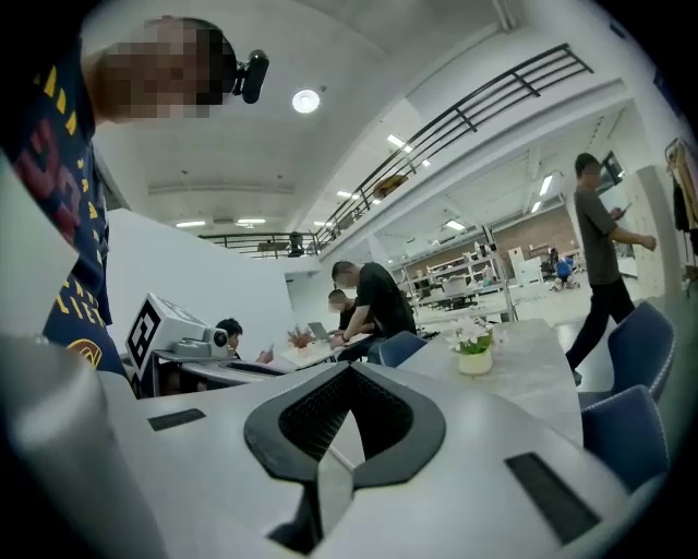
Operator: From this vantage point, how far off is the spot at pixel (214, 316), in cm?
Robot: About 217 centimeters.
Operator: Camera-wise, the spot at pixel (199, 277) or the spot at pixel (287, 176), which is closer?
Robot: The spot at pixel (199, 277).
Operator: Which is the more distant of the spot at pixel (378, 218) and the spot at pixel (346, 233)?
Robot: The spot at pixel (346, 233).
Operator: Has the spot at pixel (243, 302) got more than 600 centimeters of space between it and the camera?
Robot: No.
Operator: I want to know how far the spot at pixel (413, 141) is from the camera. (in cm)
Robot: About 240 centimeters.
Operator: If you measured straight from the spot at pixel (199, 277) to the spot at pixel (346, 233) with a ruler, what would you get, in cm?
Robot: About 326 centimeters.
